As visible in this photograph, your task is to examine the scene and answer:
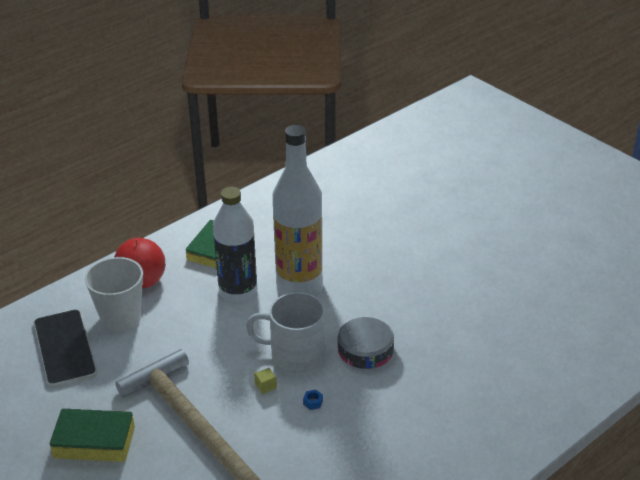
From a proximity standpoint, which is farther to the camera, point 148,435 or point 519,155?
point 519,155

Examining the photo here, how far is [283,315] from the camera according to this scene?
165.1 centimetres

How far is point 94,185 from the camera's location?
3398 mm

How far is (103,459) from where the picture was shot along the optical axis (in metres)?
1.493

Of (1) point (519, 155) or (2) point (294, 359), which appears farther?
(1) point (519, 155)

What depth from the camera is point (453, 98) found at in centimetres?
223.0

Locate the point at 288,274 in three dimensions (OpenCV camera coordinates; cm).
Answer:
(-5.0, 5.4, 171.9)

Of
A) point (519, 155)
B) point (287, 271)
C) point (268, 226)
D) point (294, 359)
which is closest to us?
point (294, 359)

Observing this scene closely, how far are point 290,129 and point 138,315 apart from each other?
384mm

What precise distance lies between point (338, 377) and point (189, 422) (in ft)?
0.772

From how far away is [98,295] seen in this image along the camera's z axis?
1639mm

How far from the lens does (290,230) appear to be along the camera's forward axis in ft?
5.450

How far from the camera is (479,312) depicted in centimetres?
172.6

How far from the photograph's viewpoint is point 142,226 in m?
3.234

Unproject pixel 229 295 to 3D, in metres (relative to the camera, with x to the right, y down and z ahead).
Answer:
(-0.145, 0.089, 1.745)

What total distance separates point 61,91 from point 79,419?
2519mm

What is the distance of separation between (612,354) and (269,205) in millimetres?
656
